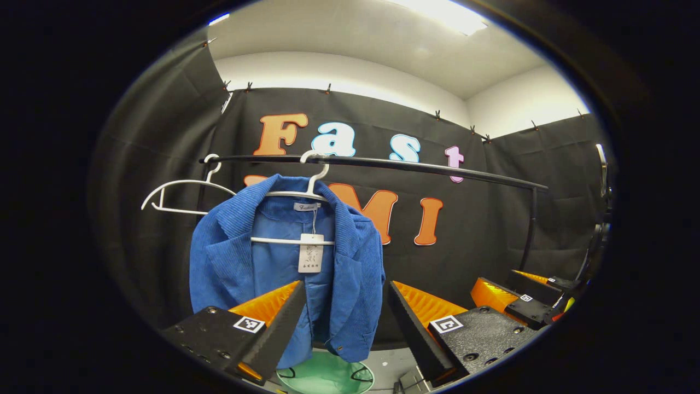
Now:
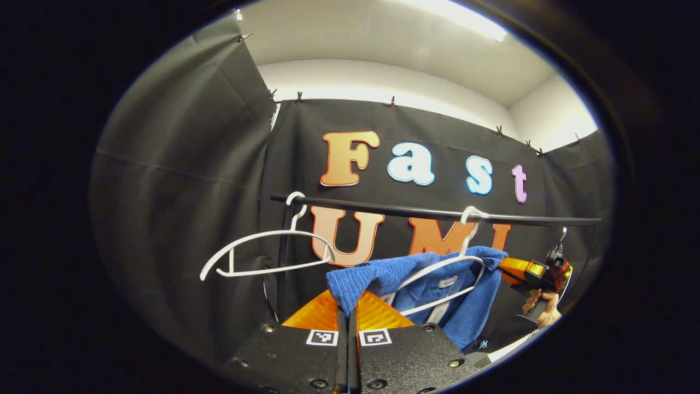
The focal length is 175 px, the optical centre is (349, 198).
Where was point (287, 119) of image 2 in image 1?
[236, 105]
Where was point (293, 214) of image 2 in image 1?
[210, 170]
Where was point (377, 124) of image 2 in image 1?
[310, 107]
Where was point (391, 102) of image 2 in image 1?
[328, 88]
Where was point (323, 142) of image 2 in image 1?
[260, 124]
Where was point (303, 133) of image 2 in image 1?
[246, 117]
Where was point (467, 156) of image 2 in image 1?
[393, 134]
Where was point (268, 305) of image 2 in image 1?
hidden
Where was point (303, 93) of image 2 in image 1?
[252, 83]
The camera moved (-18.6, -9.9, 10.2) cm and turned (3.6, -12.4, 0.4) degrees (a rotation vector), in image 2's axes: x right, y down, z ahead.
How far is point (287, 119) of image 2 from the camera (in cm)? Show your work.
Same point in image 1: (236, 105)
Lens distortion: too large to triangulate
Depth by eye ≈ 86.0 cm
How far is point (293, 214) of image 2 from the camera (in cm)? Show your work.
Same point in image 1: (210, 170)
Lens distortion: too large to triangulate
Depth by eye ≈ 35.3 cm
